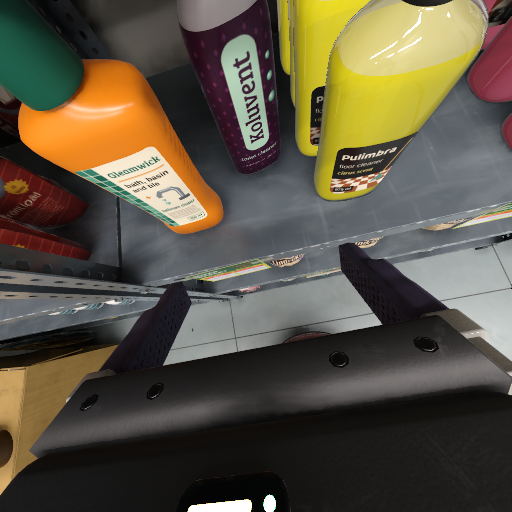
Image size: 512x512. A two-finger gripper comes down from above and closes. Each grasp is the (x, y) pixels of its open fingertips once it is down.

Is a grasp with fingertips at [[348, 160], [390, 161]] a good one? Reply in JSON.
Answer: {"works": false, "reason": "too_narrow"}

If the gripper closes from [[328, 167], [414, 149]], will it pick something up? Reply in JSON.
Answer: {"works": true}

